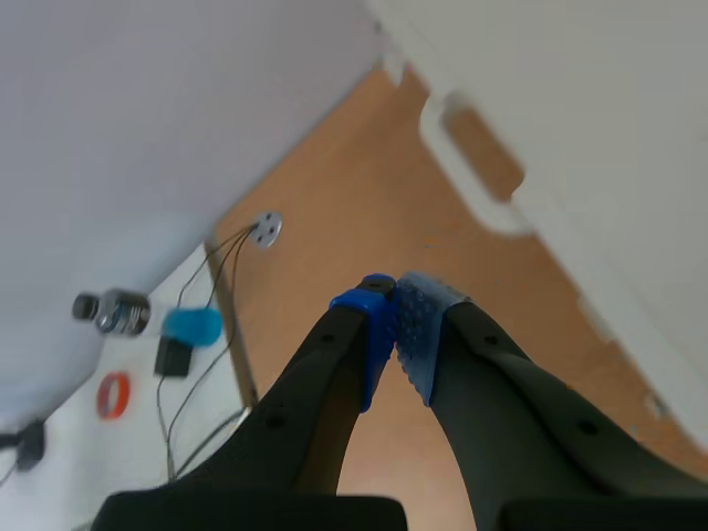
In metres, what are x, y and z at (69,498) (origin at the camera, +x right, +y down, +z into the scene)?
(-0.590, 0.459, 0.880)

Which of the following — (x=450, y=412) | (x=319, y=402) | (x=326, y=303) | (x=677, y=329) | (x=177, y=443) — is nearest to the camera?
(x=319, y=402)

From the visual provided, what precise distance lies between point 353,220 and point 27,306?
2.156 feet

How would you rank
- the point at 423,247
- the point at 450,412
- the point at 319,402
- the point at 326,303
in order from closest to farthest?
the point at 319,402
the point at 450,412
the point at 423,247
the point at 326,303

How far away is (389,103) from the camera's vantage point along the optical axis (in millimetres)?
656

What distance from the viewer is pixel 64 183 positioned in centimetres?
64.4

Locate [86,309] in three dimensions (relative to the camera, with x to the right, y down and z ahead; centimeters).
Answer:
(-36.9, 4.8, 58.8)

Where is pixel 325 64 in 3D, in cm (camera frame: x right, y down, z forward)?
(-4.8, -31.8, 65.6)

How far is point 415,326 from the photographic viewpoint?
0.393 feet

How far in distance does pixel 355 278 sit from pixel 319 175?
0.20 m

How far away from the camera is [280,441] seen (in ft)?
0.21

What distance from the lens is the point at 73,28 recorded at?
1.630 ft

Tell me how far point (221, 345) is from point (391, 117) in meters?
0.46

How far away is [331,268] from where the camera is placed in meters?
0.64

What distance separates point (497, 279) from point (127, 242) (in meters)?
0.65

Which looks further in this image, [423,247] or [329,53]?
[329,53]

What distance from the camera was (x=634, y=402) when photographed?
40.0 centimetres

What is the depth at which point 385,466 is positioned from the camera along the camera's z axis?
51.9 cm

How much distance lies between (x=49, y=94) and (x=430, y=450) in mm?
638

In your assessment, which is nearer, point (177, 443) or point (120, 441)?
point (177, 443)

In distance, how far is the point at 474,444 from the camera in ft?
0.30

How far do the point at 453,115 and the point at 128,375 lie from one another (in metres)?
0.82

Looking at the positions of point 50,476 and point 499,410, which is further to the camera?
point 50,476
